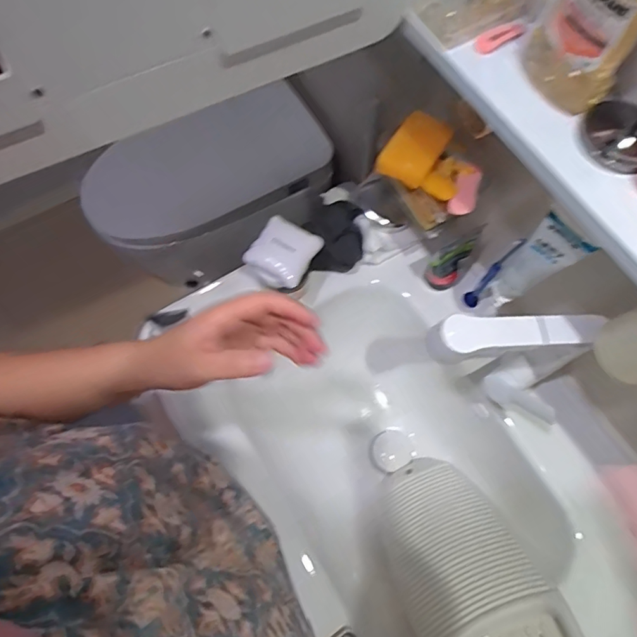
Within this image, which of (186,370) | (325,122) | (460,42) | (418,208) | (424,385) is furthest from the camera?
(325,122)

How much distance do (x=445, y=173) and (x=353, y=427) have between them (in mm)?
421

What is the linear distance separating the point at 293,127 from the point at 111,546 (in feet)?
3.365

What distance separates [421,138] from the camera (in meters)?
0.551

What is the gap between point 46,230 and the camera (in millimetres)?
1711

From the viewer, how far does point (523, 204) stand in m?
0.639

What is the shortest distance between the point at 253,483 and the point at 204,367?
348 mm

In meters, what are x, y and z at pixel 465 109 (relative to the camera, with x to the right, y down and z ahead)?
(0.171, -0.243, 0.543)

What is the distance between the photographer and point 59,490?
0.871ft

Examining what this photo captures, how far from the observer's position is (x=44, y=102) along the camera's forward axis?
326 millimetres

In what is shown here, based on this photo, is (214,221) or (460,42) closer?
(460,42)

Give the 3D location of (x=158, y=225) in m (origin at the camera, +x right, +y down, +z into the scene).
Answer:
(-0.425, -0.249, 1.238)

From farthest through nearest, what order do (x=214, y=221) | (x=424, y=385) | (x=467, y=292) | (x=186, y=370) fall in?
(x=214, y=221) > (x=424, y=385) > (x=467, y=292) > (x=186, y=370)

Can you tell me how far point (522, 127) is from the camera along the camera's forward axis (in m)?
0.407

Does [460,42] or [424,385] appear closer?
[460,42]

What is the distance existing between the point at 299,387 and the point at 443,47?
50.5 centimetres

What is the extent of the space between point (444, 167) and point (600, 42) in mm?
239

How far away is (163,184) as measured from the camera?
115.6 centimetres

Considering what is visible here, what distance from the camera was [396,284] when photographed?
73.4 centimetres

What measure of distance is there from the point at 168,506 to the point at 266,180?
1009 mm

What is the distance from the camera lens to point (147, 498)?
1.035ft

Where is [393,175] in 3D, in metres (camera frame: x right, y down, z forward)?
(0.090, -0.172, 0.560)

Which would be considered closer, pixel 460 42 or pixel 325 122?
pixel 460 42
